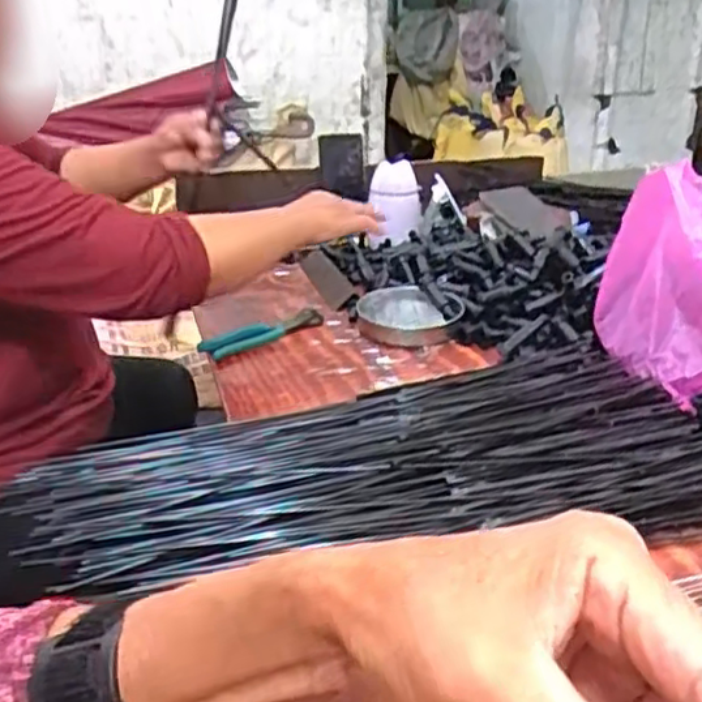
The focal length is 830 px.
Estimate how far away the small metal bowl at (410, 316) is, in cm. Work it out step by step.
Edge pixels: (354, 311), (465, 311)
Actual size ≈ 13.7 cm
Size in the image = 465 - 354 = 111 px
Distance = focal length * actual size / size in the image = 830 * 13.7 / 111 = 102.4 cm
